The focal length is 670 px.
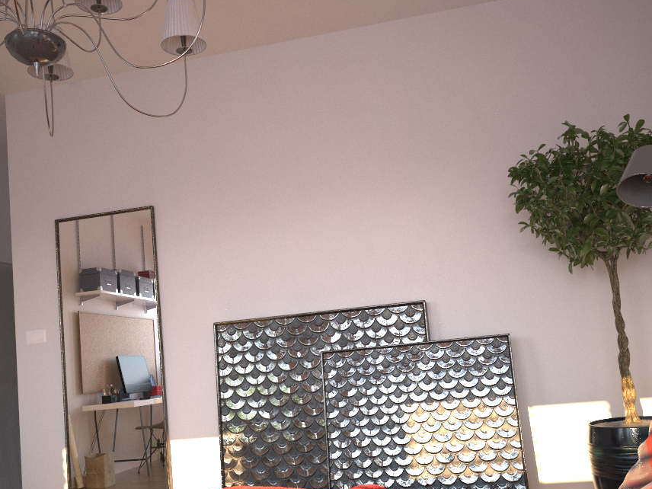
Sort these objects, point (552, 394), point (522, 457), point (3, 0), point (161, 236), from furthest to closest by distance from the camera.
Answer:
point (161, 236) → point (552, 394) → point (522, 457) → point (3, 0)

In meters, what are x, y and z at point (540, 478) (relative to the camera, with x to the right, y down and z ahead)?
(1.14, 1.25, 3.52)

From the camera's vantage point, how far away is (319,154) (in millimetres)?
4055

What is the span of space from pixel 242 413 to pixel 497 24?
105 inches

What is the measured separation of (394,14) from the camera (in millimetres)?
3992

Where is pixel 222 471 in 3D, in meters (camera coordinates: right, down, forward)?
(-0.59, 1.29, 3.77)

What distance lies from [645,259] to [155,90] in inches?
121

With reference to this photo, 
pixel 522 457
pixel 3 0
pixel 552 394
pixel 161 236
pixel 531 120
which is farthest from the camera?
pixel 161 236

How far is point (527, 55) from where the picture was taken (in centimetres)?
386

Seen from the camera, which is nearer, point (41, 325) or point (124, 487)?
point (124, 487)

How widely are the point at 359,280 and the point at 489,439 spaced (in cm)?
113

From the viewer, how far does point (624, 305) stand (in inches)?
140

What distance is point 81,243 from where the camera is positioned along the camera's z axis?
170 inches

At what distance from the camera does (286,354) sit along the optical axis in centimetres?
383

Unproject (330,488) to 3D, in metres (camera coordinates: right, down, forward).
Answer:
(0.03, 1.29, 3.50)

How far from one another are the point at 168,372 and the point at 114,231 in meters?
0.95

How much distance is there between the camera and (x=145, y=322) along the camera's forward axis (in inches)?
163

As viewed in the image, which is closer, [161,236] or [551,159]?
[551,159]

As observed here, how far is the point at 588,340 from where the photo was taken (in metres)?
3.56

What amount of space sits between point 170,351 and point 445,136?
6.81 ft

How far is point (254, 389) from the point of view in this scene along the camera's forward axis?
12.6 feet

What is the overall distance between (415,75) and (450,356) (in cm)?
165

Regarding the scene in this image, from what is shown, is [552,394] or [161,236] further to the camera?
[161,236]
